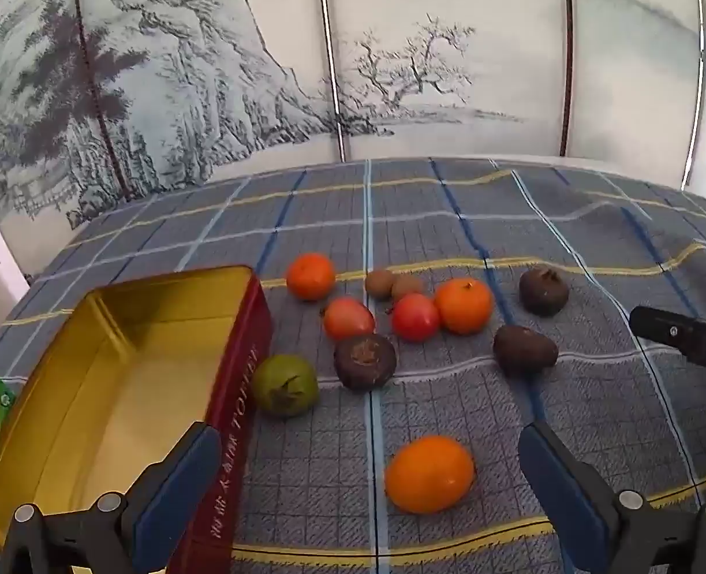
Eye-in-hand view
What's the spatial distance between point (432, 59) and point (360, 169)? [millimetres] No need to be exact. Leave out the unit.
300
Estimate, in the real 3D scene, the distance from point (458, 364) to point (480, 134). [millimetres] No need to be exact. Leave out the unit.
618
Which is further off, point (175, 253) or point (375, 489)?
point (175, 253)
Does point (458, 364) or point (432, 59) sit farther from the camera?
point (432, 59)
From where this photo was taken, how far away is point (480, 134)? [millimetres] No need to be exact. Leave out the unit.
665
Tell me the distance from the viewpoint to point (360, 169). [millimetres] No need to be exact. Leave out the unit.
541
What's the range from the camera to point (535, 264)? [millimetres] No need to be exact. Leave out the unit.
294
